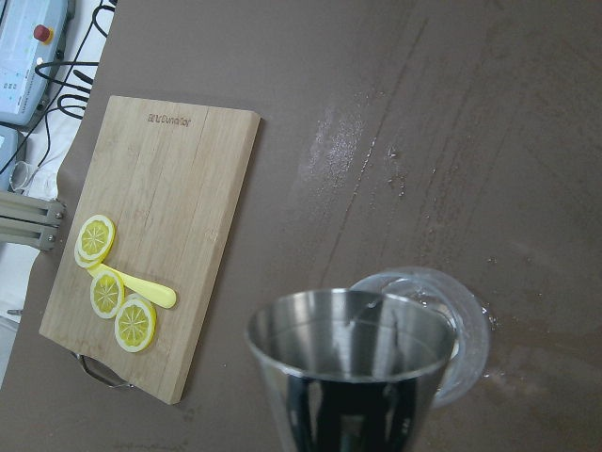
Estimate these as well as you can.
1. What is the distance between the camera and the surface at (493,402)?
The depth is 13.7 inches.
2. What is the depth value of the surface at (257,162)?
Estimated at 19.2 inches.
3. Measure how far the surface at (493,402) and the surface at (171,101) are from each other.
Around 19.2 inches.
